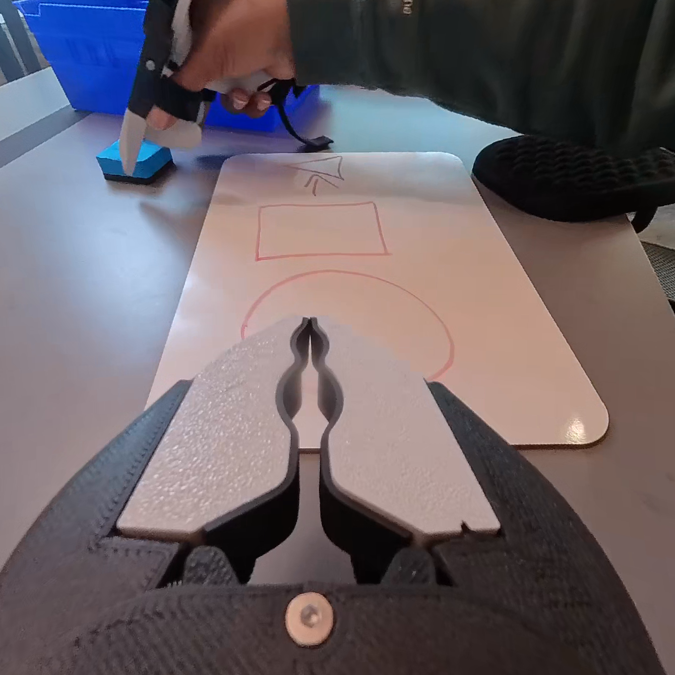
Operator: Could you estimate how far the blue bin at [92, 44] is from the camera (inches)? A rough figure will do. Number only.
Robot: 16
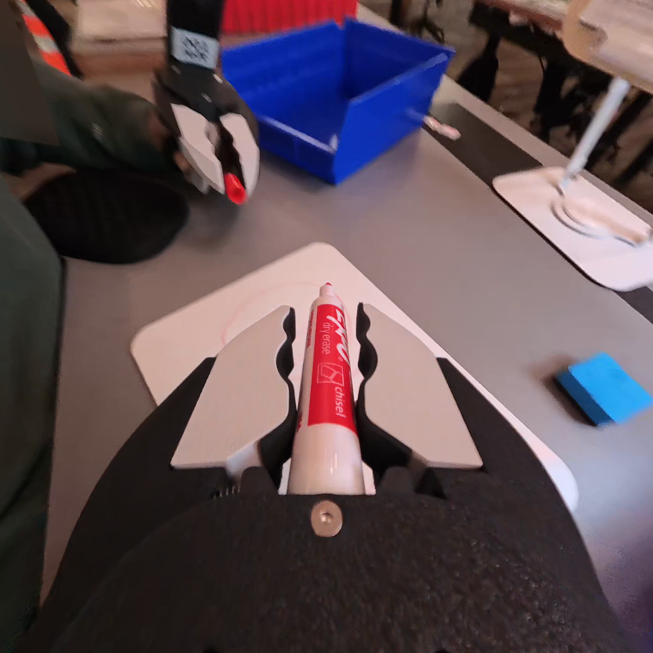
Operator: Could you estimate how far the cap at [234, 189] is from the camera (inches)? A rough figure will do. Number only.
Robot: 10
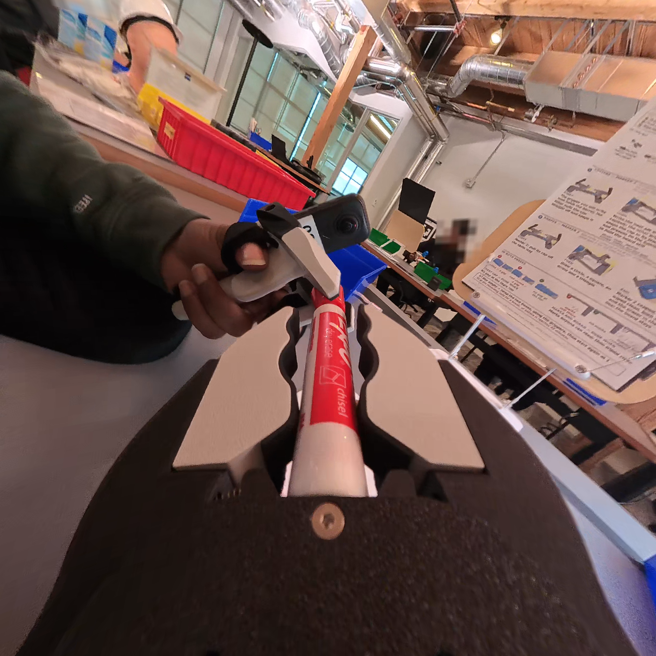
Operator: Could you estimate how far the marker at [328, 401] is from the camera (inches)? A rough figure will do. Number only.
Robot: 3
